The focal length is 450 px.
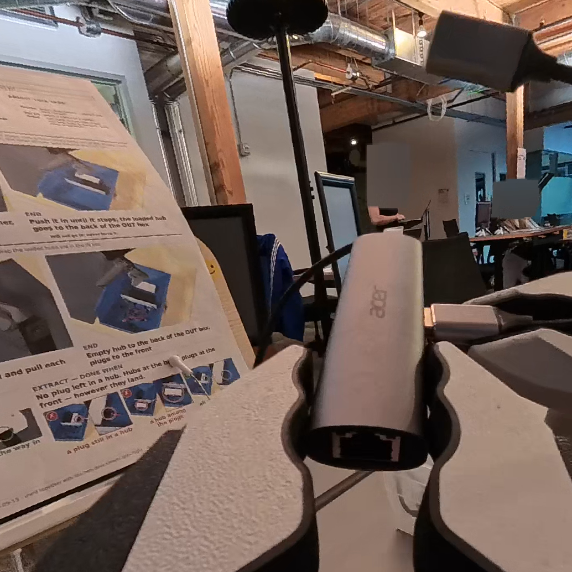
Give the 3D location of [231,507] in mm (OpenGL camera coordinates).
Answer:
(-9, -38, -73)

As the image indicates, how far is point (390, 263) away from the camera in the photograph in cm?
15.4

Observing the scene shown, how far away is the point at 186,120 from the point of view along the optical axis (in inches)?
199.68

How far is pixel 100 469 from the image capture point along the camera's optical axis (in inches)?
14.64

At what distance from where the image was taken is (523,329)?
0.13 m

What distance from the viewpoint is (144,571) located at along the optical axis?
63 millimetres

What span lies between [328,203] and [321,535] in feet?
2.41

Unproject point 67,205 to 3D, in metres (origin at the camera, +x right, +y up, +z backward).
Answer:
(-0.184, 0.062, -0.469)

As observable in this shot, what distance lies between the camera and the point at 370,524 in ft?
1.48

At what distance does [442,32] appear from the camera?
12.8 cm

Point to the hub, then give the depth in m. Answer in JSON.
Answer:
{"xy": [375, 349], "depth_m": 0.115}

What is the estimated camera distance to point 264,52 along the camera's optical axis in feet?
18.52
